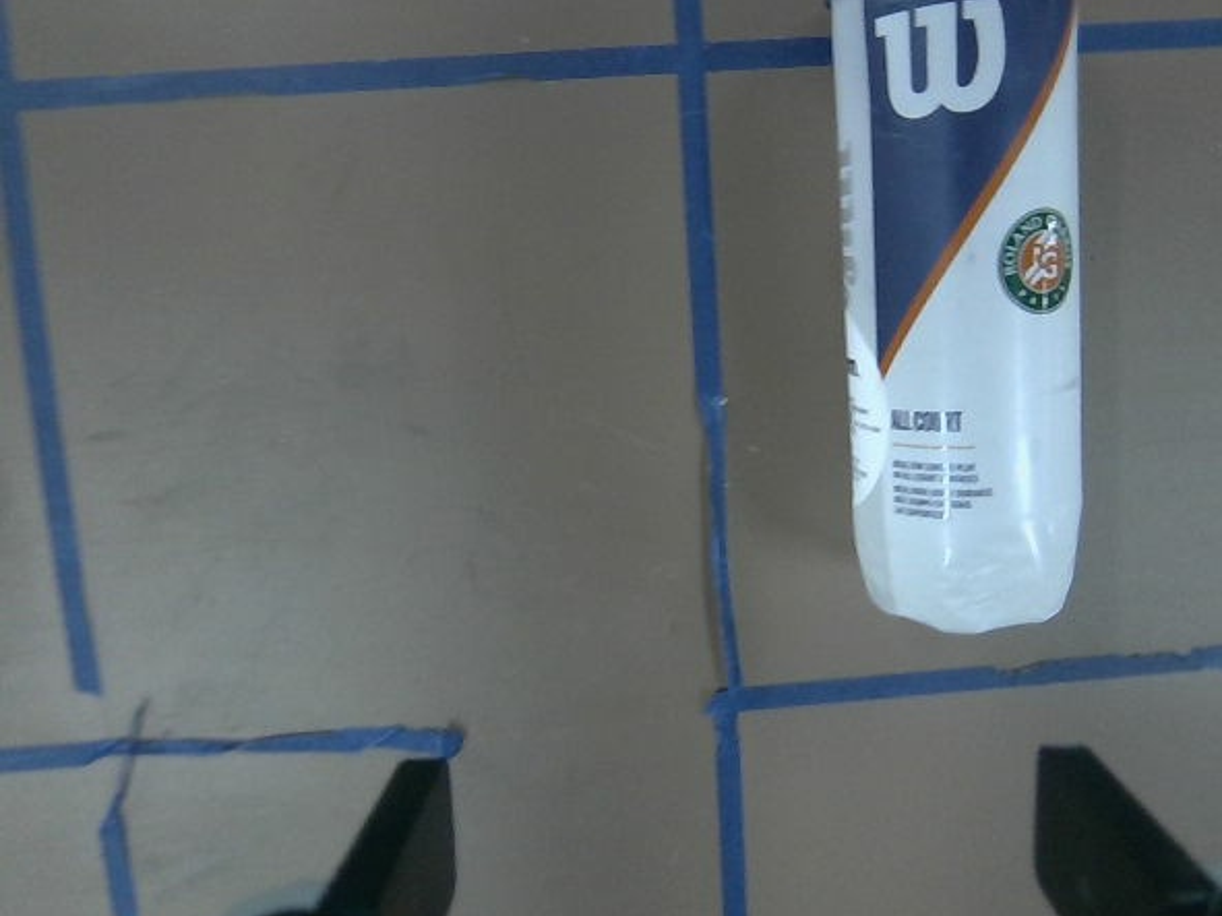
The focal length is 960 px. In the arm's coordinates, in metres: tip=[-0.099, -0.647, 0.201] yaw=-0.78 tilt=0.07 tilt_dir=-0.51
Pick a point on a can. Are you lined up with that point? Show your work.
Can: pixel (954, 21)
Spot straight below the gripper: (666, 535)
Offset right in the image ≈ 0.080 m
Offset up in the image ≈ 0.162 m
Image right, in the arm's axes = (cos(yaw), sin(yaw)) = (cos(-0.78), sin(-0.78)) = (0.711, -0.703)
Image up, in the arm's axes = (-sin(yaw), cos(yaw)) = (0.703, 0.711)
Move = offset right · image right + offset up · image up = 0.080 · (0.711, -0.703) + 0.162 · (0.703, 0.711) = (0.171, 0.059) m
New position = tip + move = (-0.099, -0.647) + (0.171, 0.059) = (0.072, -0.588) m
Distance to move = √(0.171² + 0.059²) = 0.181 m
Lined up (within 0.02 m)? 0.181 ≥ 0.02, so no
